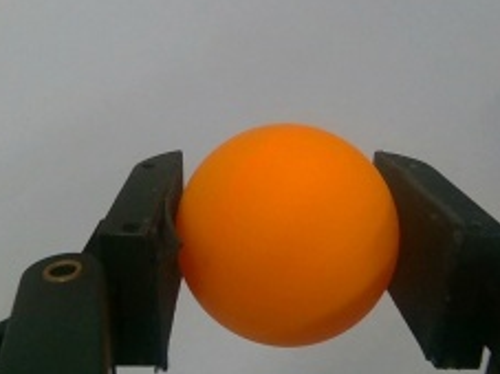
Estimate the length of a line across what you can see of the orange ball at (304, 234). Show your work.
Physical size ≈ 4.0 cm
Edge pixels: (179, 234), (397, 234)
Size in the image = 397 - 179 = 218 px
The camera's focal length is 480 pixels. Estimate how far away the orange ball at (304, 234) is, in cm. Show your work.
Depth = focal length · physical size / size in the image = 480 · 4.0 / 218 = 8.8 cm
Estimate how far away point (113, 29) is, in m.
0.319
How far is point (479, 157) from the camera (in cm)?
28.5
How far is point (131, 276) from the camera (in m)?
0.077
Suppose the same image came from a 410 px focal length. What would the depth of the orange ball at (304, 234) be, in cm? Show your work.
Depth = focal length · physical size / size in the image = 410 · 4.0 / 218 = 7.5 cm
